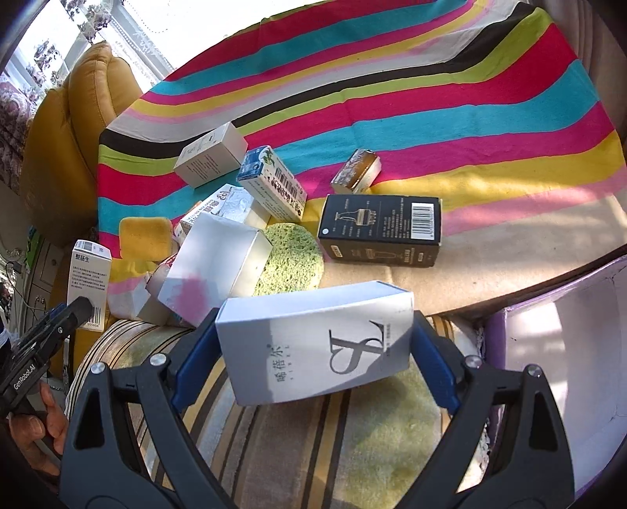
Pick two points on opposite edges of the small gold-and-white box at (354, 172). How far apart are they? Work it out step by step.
True span ≈ 3.0 cm
Opposite edges: (345, 164), (370, 186)
Span in pixels = sqrt((370 - 345)^2 + (186 - 164)^2) = 33 px
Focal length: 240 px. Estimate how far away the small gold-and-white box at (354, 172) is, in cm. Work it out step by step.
Distance = focal length * true span / span in pixels = 240 * 3.0 / 33 = 21.8 cm
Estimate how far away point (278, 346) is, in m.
0.086
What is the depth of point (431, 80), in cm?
27.6
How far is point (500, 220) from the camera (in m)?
0.161
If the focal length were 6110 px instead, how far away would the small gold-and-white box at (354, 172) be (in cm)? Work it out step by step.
Distance = focal length * true span / span in pixels = 6110 * 3.0 / 33 = 555.5 cm
